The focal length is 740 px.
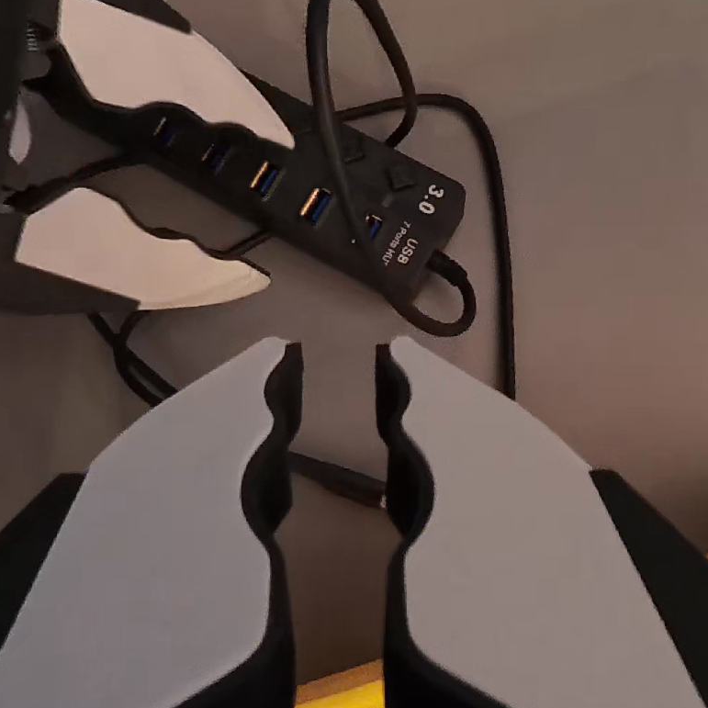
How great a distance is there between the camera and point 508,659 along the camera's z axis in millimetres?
70

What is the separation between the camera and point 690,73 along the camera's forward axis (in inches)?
12.18

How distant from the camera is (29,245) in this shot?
0.20m

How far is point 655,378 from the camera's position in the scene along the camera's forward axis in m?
0.28

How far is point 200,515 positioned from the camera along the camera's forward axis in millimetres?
88

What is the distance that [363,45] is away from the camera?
32.0 cm
